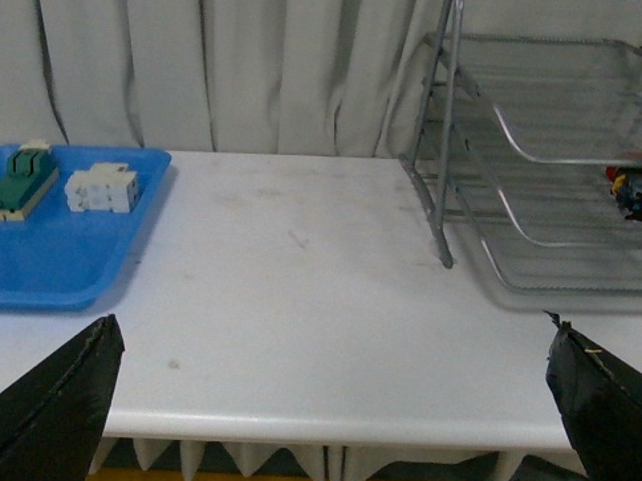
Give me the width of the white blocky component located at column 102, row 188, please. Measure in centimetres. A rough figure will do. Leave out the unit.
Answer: 8
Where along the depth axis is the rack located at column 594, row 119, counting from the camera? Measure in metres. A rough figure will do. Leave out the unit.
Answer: 0.69
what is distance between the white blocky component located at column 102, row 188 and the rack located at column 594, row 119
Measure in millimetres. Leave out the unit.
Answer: 636
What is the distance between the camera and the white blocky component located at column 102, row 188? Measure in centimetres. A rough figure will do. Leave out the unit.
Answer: 63
